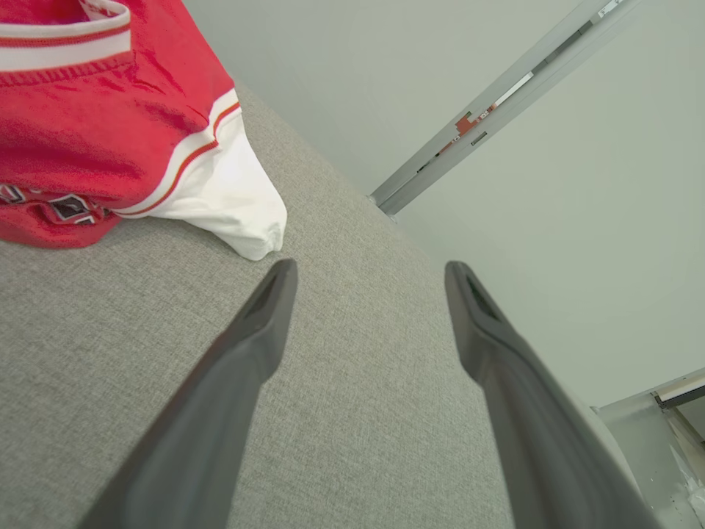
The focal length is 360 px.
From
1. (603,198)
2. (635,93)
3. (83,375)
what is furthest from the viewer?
(603,198)

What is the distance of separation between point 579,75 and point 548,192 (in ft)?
0.730

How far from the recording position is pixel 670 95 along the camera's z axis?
23.34 inches

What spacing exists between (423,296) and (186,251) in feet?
0.807

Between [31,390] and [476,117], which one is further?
[476,117]

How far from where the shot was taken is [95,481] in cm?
13.7

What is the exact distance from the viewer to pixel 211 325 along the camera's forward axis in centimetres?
19.9

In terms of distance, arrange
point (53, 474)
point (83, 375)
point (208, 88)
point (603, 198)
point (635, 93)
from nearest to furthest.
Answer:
point (53, 474)
point (83, 375)
point (208, 88)
point (635, 93)
point (603, 198)

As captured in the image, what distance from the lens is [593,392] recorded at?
108.5cm

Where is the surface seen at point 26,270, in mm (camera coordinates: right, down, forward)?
(-142, 2, 154)

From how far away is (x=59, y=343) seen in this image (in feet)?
0.492

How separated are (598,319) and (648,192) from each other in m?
0.359

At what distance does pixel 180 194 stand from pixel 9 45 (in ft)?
0.300

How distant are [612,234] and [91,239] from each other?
2.987 ft

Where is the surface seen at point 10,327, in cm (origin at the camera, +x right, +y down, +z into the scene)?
(-13.7, 2.5, 14.1)

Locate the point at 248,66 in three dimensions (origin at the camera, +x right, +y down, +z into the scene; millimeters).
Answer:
(-194, -372, 660)

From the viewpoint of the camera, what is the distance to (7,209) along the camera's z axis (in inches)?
5.76

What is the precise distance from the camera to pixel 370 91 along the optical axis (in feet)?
2.161

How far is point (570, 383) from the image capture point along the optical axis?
3.456 feet

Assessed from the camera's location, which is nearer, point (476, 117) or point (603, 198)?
point (476, 117)

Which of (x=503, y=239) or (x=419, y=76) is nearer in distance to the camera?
(x=419, y=76)

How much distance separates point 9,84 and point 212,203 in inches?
4.15

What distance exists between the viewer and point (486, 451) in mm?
302
